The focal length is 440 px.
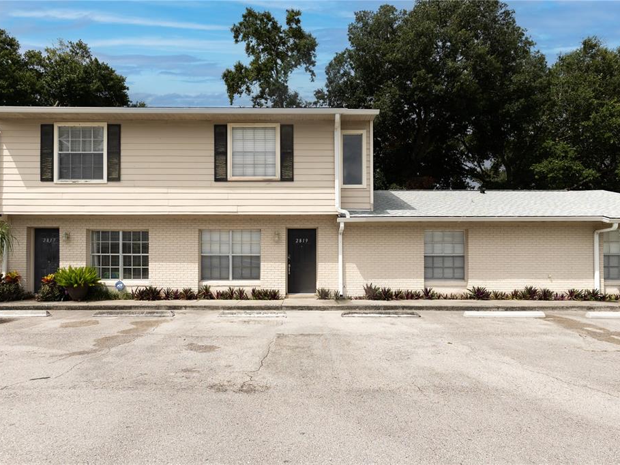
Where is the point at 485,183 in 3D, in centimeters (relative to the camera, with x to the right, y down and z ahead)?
(1324, -368, 3312)

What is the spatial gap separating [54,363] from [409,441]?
5.96m

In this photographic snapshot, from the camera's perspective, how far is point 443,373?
6.74 m

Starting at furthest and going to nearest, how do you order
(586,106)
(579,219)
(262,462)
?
(586,106) → (579,219) → (262,462)

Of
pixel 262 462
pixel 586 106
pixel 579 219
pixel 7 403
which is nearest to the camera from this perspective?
pixel 262 462

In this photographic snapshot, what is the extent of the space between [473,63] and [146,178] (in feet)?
73.7

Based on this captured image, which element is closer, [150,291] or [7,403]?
[7,403]

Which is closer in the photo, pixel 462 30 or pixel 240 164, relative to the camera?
pixel 240 164

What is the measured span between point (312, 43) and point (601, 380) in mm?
32576

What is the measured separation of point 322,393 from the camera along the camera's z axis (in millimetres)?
5884

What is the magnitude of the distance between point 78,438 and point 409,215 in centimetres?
1121

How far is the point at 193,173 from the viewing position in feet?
46.1

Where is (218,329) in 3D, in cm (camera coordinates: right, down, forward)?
(-209, 222, 998)

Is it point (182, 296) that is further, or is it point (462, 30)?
point (462, 30)

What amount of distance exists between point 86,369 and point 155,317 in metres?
4.88

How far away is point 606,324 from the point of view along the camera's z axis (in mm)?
10826

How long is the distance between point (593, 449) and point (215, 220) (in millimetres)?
11992

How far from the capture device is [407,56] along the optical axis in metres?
27.9

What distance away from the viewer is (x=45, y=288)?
13506 mm

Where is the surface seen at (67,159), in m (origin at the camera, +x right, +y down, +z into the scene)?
(-7.83, -2.34, 14.09)

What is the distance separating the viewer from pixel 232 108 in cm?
1362

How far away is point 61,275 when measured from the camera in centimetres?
1347

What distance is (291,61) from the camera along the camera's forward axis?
3390 cm
